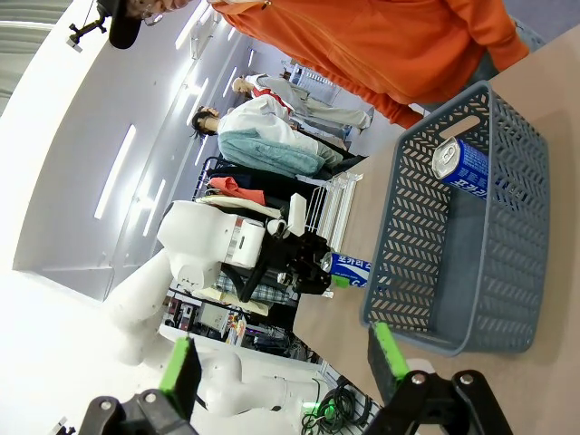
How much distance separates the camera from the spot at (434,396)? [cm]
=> Maybe 8.8 cm.
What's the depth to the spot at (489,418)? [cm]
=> It's about 6.9 cm away.
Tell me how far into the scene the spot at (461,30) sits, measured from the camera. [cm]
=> It's 50.1 cm away.
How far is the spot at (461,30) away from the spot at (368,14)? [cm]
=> ~19.2 cm
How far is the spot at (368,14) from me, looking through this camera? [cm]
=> The camera is 51.4 cm from the spot at (368,14).
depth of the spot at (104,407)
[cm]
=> Approximately 7.8 cm.
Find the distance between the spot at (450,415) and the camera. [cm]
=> The spot at (450,415) sits about 8.6 cm away.
